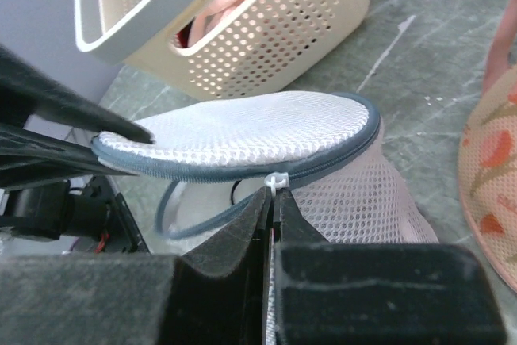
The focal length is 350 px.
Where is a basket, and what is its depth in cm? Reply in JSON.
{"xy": [300, 13], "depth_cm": 33.8}
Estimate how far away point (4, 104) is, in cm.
14.9
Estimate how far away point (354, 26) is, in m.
0.382
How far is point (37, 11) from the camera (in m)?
0.593
